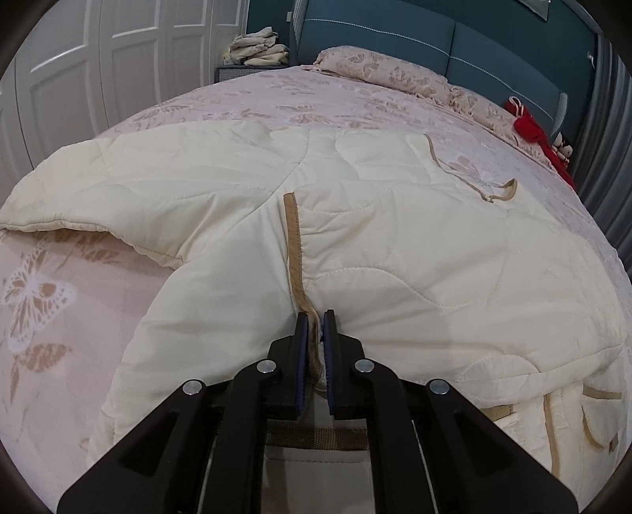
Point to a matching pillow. (387, 75)
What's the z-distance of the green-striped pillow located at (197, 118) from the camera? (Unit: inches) No green-striped pillow visible
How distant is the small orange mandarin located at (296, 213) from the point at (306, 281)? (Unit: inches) No small orange mandarin visible
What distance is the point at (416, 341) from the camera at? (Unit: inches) 4.8
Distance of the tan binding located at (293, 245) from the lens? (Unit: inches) 5.0
